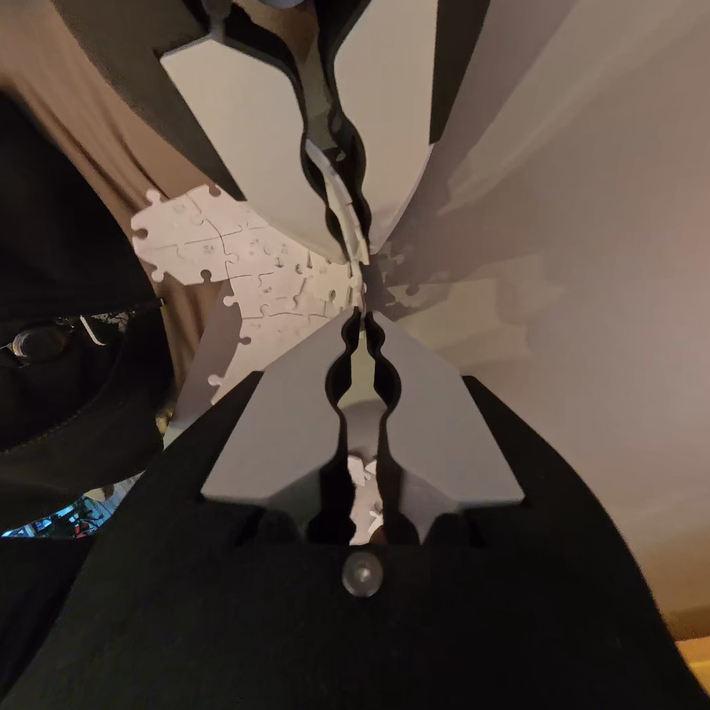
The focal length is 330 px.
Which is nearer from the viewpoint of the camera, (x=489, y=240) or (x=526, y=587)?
(x=526, y=587)

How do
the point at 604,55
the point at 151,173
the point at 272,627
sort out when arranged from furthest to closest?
the point at 151,173, the point at 604,55, the point at 272,627

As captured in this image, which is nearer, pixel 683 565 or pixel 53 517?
pixel 683 565

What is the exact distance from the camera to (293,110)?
3.38 inches

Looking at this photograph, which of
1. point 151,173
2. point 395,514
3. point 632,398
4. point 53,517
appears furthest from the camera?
point 53,517

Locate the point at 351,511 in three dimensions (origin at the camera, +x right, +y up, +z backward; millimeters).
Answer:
(-2, -115, -250)

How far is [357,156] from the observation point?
0.351 feet

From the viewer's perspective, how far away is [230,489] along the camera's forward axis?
2.61 inches

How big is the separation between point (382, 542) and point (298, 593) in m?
0.215

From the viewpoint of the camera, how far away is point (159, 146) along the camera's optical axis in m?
0.240

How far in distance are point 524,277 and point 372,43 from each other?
9.5 cm

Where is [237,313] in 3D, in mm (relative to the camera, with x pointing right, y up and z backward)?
(-83, 30, -240)

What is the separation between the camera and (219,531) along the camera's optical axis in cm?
6.0

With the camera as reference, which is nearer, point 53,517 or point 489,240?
point 489,240

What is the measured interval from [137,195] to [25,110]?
95 mm

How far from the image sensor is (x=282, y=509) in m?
0.065

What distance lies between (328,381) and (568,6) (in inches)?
5.20

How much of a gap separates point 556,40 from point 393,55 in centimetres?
6.2

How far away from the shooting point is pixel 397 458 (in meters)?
0.072

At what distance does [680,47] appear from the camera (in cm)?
8.7

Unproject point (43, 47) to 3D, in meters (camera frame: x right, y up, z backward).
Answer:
(-0.214, 0.211, -0.227)

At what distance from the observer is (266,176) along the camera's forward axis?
0.100 meters

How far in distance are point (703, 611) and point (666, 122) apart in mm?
197
